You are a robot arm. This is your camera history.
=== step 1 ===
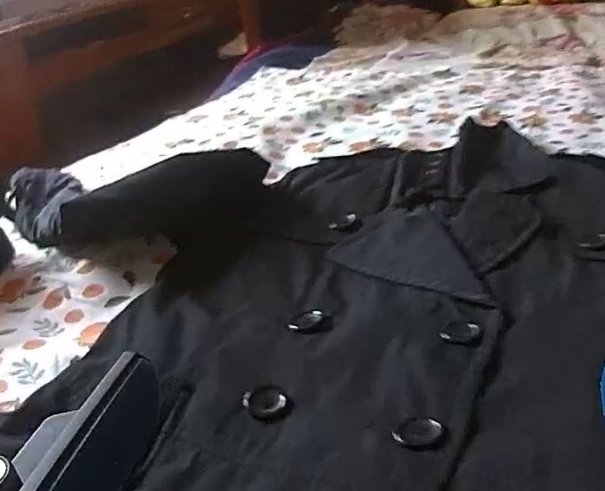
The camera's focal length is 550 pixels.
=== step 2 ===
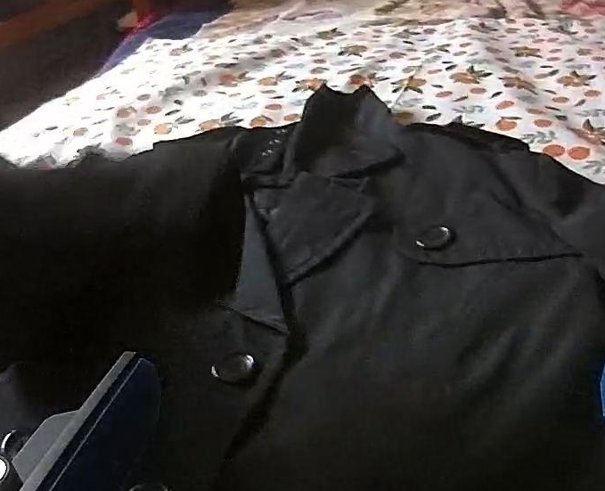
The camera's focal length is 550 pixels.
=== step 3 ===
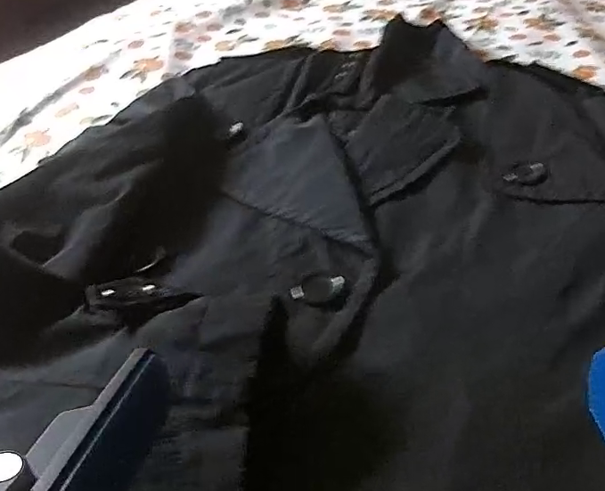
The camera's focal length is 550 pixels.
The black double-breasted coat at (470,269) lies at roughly 27 cm from the camera.
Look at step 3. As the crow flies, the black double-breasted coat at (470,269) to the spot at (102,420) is 22 cm.
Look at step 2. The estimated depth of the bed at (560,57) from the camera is 68 cm.
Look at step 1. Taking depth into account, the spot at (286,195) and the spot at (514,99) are 48 cm apart.
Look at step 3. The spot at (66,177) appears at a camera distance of 36 cm.
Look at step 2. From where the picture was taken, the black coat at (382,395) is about 26 cm away.
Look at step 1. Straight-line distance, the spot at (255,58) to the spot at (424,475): 125 cm.
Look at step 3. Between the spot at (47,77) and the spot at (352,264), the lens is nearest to the spot at (352,264).
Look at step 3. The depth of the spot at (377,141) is 37 cm.
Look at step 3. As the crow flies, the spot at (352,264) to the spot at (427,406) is 10 cm.
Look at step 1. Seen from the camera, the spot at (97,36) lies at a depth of 146 cm.
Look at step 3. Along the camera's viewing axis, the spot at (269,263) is 30 cm out.
